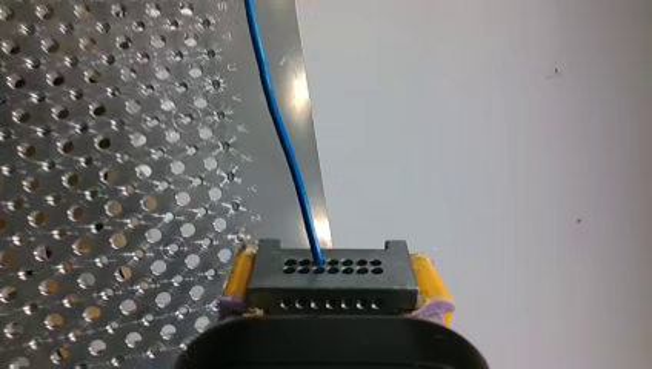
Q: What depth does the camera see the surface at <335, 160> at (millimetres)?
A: Around 1006 mm
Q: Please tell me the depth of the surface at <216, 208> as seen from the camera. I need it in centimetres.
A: Around 29.6 cm
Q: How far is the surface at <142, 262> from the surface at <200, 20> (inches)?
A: Around 6.2 in
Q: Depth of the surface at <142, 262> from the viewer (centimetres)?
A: Around 28.1 cm
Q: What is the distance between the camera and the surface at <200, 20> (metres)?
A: Around 0.299 m
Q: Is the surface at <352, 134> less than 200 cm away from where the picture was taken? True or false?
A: True
